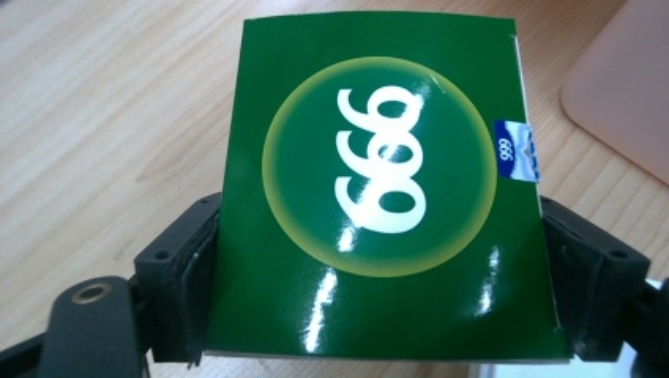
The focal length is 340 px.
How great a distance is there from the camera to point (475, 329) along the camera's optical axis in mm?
63

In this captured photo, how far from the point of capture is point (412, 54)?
79 mm

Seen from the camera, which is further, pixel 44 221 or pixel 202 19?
pixel 202 19

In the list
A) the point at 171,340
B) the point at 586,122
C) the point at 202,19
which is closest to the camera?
the point at 171,340

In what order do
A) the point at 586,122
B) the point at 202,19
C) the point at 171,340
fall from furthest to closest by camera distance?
the point at 202,19 → the point at 586,122 → the point at 171,340

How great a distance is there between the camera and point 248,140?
7.6 centimetres

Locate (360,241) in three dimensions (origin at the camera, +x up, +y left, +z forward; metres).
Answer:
(-0.010, -0.005, 0.068)

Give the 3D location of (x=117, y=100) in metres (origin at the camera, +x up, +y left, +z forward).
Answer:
(0.055, 0.133, 0.209)

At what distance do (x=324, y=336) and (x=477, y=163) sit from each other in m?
0.05

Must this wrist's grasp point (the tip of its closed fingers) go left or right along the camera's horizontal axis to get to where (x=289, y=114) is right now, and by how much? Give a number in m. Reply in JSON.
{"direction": "left", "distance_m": 0.020}

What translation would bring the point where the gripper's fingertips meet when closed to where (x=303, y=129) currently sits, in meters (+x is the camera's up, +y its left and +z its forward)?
(0.020, 0.016, -0.038)

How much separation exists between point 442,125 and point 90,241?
0.19 m

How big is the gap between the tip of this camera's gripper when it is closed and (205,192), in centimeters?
10.7

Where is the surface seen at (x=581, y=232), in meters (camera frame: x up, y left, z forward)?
(-0.008, -0.046, 0.064)

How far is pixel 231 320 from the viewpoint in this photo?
6.6 cm

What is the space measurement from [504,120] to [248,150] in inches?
2.21

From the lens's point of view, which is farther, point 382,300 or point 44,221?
point 44,221

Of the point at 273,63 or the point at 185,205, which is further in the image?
the point at 185,205

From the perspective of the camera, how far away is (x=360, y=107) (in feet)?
0.25

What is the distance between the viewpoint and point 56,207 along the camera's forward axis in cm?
18.9

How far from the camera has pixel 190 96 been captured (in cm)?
20.5

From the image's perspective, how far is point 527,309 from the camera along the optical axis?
6.5cm

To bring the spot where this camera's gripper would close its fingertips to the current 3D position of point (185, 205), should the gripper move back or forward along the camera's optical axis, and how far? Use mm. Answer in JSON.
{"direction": "forward", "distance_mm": 70}

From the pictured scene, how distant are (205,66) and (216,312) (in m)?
0.18

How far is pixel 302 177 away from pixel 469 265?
1.49 inches

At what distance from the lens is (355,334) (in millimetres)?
64
